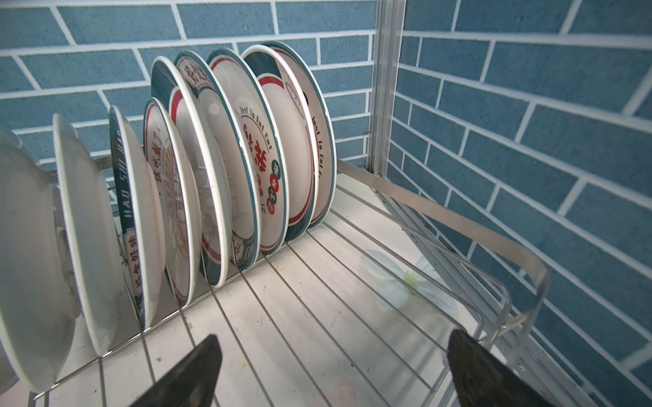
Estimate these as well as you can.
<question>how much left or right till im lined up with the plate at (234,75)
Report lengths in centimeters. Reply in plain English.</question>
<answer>I'd say 8.7 cm to the left.</answer>
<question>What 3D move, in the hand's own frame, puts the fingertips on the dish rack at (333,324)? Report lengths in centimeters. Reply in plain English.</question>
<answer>Go 0.5 cm to the right, 11.1 cm down and 9.8 cm forward.</answer>
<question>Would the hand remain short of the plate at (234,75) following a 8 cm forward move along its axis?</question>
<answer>yep</answer>
